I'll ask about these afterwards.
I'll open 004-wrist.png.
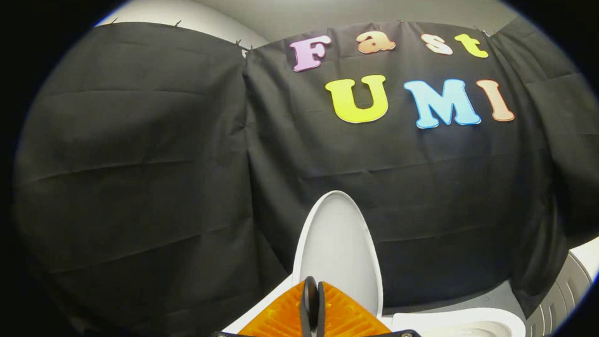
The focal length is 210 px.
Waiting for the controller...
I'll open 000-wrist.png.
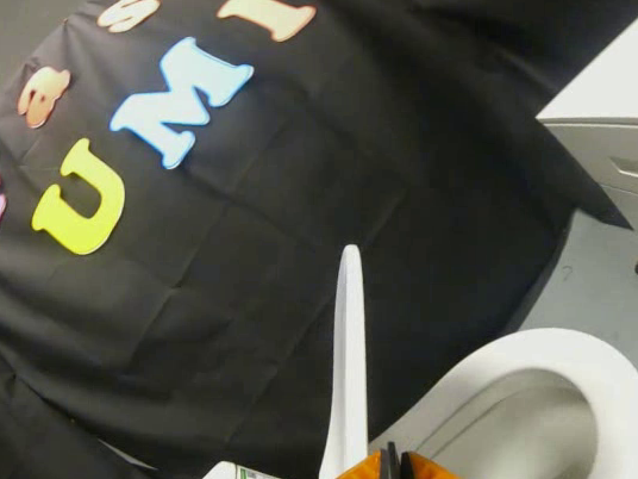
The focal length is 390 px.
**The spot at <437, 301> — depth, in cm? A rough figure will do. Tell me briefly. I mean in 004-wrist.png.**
74 centimetres, roughly.

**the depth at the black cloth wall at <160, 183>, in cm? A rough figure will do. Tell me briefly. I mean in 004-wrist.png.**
Estimated at 72 centimetres.

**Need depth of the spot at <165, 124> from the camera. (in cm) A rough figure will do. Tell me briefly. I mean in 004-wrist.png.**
About 76 centimetres.

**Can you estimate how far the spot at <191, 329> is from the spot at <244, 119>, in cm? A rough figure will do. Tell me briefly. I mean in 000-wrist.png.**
~64 centimetres

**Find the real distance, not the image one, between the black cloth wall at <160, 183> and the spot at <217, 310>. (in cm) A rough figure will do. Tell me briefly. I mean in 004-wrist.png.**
Roughly 72 centimetres.

